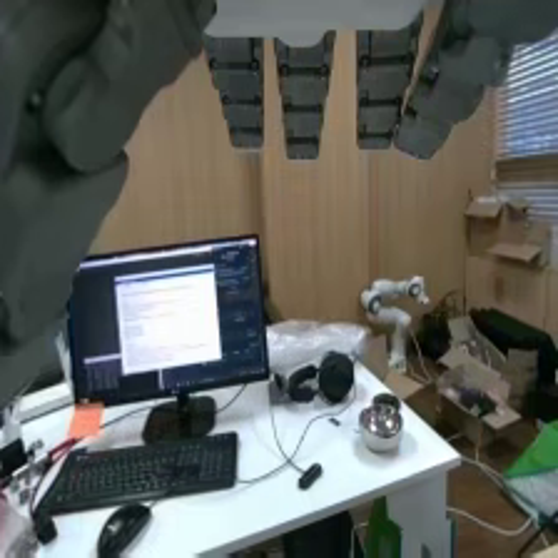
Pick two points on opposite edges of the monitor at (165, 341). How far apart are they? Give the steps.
Physical span: about 55.2 cm
Opposite edges: (70, 350), (266, 332)
Span in pixels = sqrt((266 - 70)^2 + (350 - 332)^2) = 197 px
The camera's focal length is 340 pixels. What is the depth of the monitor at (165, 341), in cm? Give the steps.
Depth = focal length * physical span / span in pixels = 340 * 55.2 / 197 = 95.3 cm
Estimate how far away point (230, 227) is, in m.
2.745
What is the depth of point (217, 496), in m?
0.766
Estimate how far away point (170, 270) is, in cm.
98.3
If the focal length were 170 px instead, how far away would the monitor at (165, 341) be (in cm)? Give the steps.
Depth = focal length * physical span / span in pixels = 170 * 55.2 / 197 = 47.6 cm
